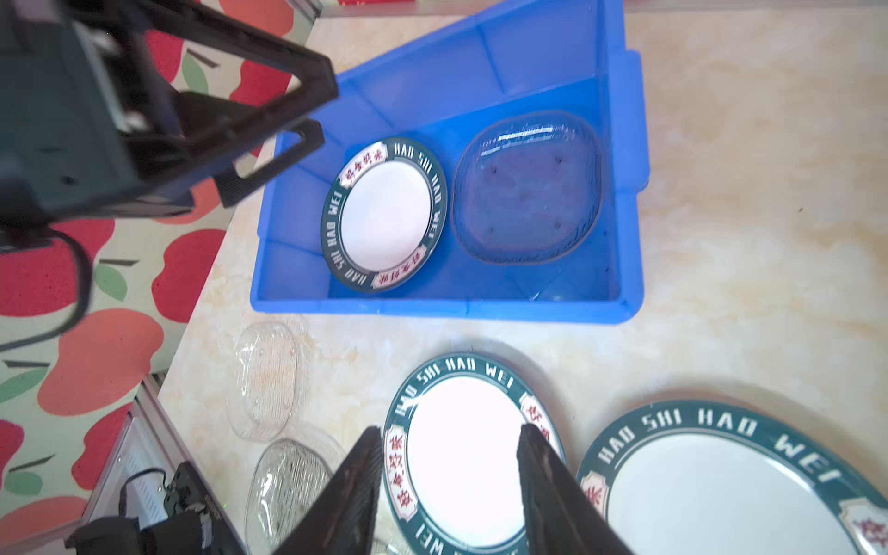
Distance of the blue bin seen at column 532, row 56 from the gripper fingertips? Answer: 31.3 centimetres.
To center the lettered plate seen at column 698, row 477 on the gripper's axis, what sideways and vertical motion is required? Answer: Right 17.6 centimetres, down 13.4 centimetres.
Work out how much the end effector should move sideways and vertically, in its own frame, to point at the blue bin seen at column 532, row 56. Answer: Right 8.2 centimetres, up 12.0 centimetres.
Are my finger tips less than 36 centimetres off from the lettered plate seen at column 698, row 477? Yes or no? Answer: Yes.
